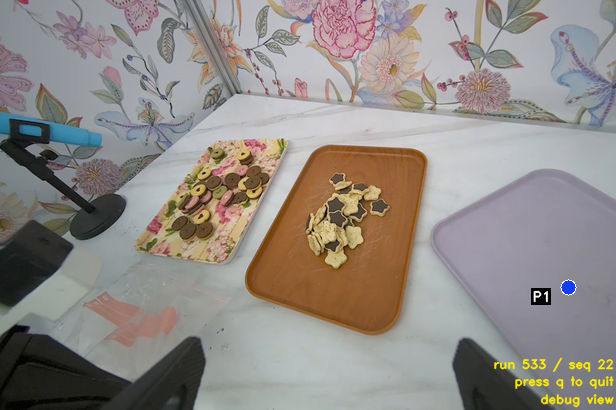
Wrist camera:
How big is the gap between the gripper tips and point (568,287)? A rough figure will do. 33 centimetres
